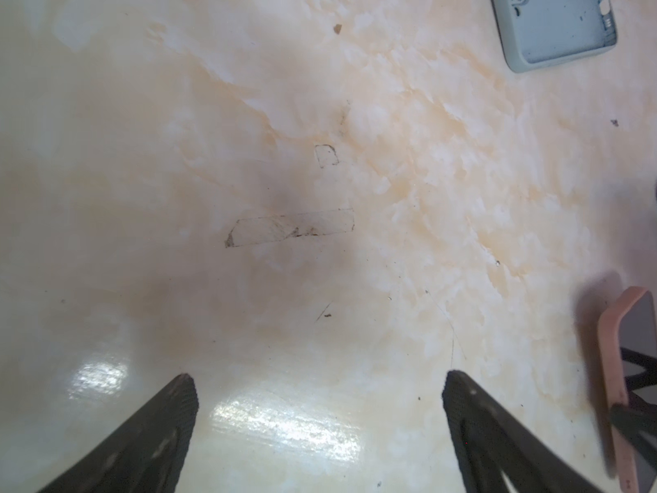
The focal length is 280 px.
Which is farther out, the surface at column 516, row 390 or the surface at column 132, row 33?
the surface at column 516, row 390
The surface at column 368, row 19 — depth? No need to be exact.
approx. 0.16m
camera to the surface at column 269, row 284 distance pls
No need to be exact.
approx. 0.14m
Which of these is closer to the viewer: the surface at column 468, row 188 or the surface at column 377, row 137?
the surface at column 377, row 137
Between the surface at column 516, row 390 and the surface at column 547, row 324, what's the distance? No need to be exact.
approx. 0.05m
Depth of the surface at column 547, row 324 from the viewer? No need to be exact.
approx. 0.22m
